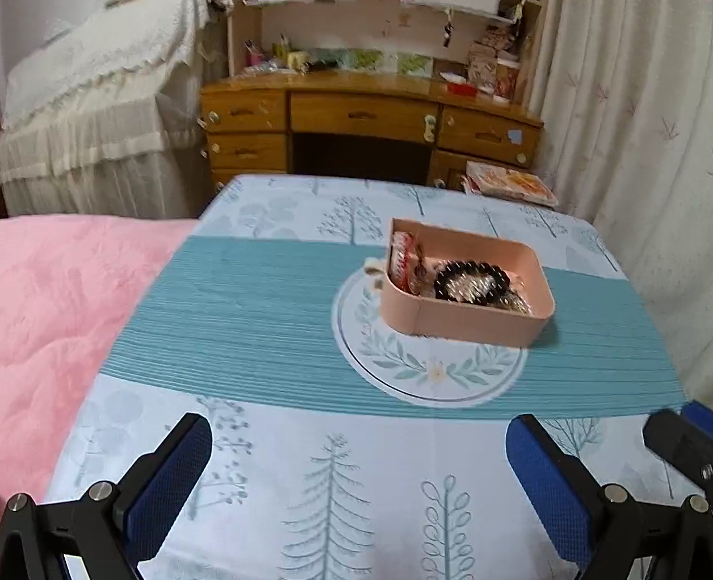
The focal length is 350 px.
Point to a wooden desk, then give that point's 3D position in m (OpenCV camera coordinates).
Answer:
(368,121), at (0.040, -0.558, 1.058)

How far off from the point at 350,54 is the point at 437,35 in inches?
15.86

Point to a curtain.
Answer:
(698, 159)

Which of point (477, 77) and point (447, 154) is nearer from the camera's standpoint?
point (447, 154)

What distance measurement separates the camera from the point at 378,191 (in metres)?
0.55

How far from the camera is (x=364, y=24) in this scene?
1234 mm

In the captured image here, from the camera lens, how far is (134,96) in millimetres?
964

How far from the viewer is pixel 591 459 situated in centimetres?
23.3

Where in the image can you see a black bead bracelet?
(470,277)

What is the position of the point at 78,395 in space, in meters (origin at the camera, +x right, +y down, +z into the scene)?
(-0.415, 0.146, 0.380)

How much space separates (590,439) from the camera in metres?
0.25

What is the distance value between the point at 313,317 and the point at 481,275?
0.19 metres

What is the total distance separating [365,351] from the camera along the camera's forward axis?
31.7cm

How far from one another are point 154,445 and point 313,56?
1.65 meters

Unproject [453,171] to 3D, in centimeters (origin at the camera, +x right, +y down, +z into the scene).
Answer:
(33.0, -41.1, 112.1)

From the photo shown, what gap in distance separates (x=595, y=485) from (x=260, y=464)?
0.756 feet

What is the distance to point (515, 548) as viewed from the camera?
0.18 m

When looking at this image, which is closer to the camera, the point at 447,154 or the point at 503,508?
the point at 503,508

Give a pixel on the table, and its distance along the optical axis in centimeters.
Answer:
(255,330), 32.9 centimeters

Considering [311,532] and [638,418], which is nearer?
[311,532]

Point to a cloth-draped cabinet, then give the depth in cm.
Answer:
[101,103], 97.7 cm

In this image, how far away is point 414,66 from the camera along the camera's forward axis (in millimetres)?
1340

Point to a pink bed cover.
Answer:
(16,318)
